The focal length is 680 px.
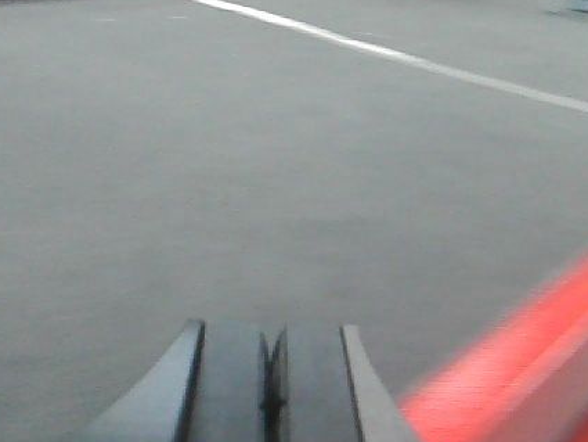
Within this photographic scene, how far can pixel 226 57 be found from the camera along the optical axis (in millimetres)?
793

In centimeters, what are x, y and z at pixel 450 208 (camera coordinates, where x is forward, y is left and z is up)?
(49.0, -11.0, 0.9)

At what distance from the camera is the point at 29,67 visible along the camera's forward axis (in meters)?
0.711

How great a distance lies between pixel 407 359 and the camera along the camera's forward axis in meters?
0.329

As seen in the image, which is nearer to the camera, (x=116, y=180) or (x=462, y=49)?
(x=116, y=180)

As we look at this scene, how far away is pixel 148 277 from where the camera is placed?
1.220ft

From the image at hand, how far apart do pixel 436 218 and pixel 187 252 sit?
178mm

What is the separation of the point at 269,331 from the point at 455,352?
91 mm

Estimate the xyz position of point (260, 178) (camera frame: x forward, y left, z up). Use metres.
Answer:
(0.500, 0.024, 0.032)

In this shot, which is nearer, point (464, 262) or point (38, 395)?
point (38, 395)

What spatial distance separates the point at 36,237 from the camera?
1.318ft

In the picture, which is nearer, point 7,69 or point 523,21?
point 7,69

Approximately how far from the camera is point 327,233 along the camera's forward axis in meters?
0.438

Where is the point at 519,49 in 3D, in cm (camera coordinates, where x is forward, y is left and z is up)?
(93.4, -29.9, 22.9)

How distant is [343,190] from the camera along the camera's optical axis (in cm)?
49.8

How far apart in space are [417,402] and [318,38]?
0.690 metres

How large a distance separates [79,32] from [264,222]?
20.84 inches

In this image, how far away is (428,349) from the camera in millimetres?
338

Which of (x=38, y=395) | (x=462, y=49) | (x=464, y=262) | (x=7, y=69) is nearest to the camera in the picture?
(x=38, y=395)

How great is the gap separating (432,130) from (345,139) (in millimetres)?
95

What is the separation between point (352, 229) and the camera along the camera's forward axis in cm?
44.7

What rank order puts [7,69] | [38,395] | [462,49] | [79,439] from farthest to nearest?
[462,49] → [7,69] → [38,395] → [79,439]

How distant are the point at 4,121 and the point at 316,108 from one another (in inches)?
11.00
